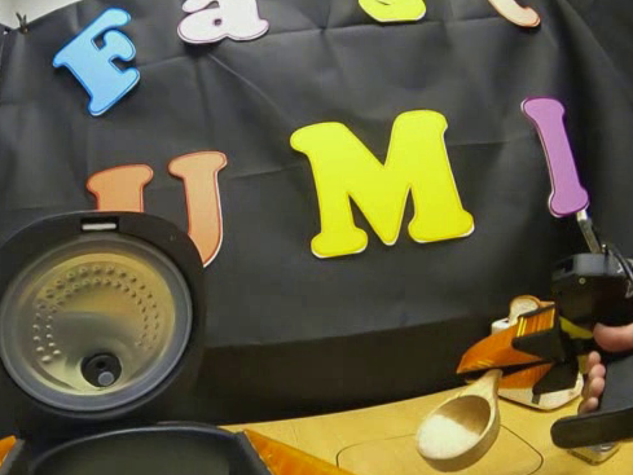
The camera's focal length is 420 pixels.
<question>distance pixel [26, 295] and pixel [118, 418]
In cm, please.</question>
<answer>17.5 cm</answer>
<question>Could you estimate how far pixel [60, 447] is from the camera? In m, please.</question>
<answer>0.261 m</answer>
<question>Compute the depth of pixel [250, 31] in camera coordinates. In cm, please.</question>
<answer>86.5 cm</answer>
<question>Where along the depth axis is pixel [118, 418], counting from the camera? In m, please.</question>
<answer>0.340 m</answer>
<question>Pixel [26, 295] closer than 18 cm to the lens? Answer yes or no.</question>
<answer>No</answer>
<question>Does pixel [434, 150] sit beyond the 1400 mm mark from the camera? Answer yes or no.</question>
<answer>No</answer>
